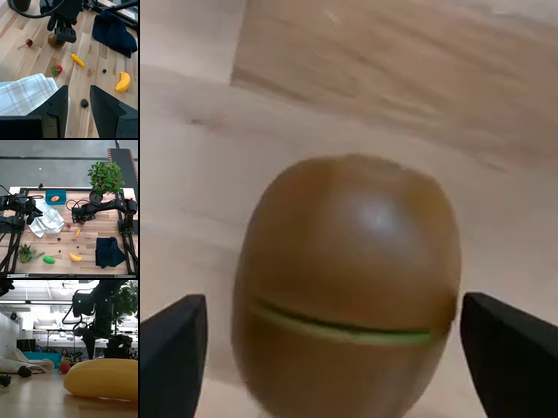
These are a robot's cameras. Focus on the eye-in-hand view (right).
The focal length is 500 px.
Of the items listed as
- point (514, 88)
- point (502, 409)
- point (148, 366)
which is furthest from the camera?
point (514, 88)

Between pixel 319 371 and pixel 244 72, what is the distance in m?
0.08

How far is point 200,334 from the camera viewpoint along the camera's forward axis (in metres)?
0.10

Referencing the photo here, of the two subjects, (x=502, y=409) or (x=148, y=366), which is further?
(x=502, y=409)

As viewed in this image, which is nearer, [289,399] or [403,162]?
[289,399]

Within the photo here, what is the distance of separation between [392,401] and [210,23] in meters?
0.10

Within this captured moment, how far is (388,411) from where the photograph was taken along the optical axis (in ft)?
0.35

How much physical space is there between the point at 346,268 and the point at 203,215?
0.06 m

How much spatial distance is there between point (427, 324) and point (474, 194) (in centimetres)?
4.8

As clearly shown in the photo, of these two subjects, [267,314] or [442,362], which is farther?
[442,362]

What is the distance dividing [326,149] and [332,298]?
0.164 ft

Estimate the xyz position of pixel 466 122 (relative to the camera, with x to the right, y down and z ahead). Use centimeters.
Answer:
(3.0, -2.2, 13.4)

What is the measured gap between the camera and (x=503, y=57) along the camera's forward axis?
13.0cm

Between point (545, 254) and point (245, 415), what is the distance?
0.10m

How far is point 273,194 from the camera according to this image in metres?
0.11

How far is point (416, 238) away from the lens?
0.334 ft

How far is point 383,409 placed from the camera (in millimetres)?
105

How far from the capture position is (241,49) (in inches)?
5.01

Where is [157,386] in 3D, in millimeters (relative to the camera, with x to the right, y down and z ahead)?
(-30, 28, 73)

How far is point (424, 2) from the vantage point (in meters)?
0.13

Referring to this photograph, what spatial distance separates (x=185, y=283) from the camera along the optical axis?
142 mm

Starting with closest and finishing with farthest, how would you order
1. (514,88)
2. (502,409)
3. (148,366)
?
(148,366)
(502,409)
(514,88)

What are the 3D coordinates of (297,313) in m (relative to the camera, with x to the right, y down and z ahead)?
(-0.010, 0.021, 0.098)
